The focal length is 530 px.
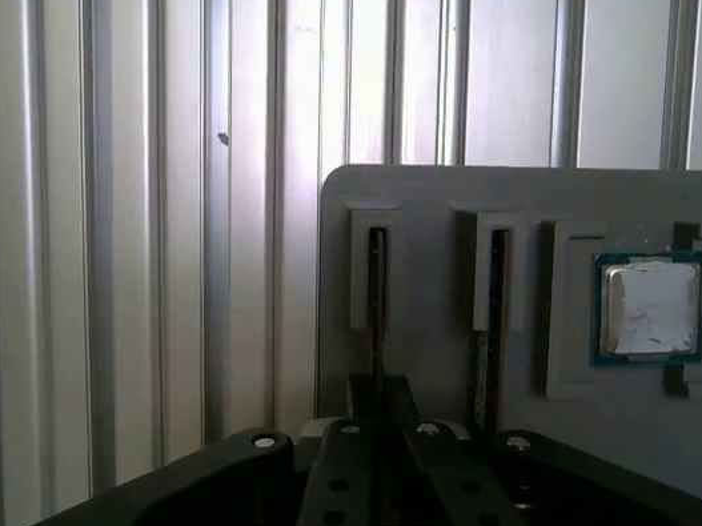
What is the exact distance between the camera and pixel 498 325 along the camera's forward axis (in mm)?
156

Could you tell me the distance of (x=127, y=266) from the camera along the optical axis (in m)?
0.18

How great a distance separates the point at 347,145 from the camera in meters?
0.18

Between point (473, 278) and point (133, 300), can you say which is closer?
point (473, 278)

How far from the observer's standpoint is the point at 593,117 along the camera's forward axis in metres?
0.18

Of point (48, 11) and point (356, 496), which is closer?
point (356, 496)

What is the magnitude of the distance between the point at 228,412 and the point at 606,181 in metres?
0.15

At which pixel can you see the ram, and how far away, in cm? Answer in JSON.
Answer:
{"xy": [376, 302], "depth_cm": 16.7}

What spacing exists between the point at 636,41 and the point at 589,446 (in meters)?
0.14

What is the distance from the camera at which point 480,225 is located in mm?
152

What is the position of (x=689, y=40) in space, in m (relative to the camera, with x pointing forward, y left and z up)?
(0.178, -0.115, 0.076)

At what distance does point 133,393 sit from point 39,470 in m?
0.04

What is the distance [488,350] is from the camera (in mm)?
163

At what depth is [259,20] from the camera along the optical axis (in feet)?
0.56

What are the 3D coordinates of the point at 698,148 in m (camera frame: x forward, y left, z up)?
(0.181, -0.120, 0.040)

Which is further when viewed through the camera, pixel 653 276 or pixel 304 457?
pixel 653 276

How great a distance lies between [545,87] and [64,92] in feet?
0.53

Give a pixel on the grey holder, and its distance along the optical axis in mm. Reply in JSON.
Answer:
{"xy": [446, 197], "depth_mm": 171}

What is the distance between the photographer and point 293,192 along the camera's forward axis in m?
0.18
